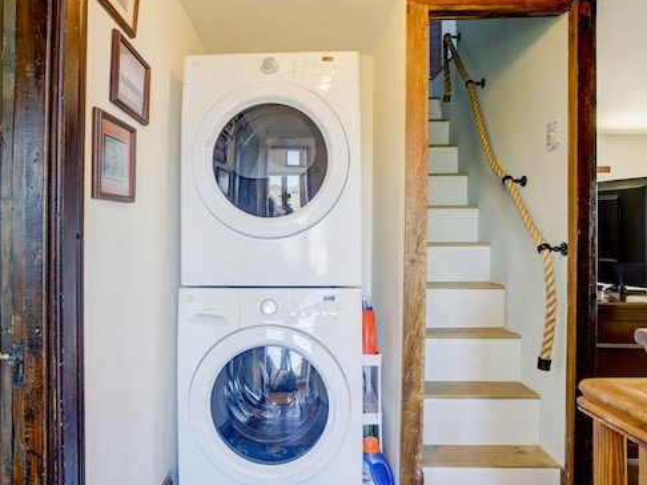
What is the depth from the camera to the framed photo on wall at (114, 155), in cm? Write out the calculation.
Edge pixels: (106, 111), (105, 200)
Physical size parallel to the image plane ≈ 24.1 cm
Size in pixels = √((106 - 105)² + (200 - 111)²) = 89 px
Focal length ≈ 390 px
Distance = focal length · physical size / size in pixels = 390 · 24.1 / 89 = 105.6 cm
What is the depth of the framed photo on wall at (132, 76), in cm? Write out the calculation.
Edge pixels: (113, 29), (146, 125)
Physical size parallel to the image plane ≈ 29.8 cm
Size in pixels = √((146 - 113)² + (125 - 29)²) = 102 px
Distance = focal length · physical size / size in pixels = 390 · 29.8 / 102 = 113.9 cm
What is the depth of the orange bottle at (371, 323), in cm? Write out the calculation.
Edge pixels: (368, 300), (370, 355)
Physical size parallel to the image plane ≈ 25.1 cm
Size in pixels = √((370 - 368)² + (355 - 300)²) = 55 px
Distance = focal length · physical size / size in pixels = 390 · 25.1 / 55 = 178.0 cm
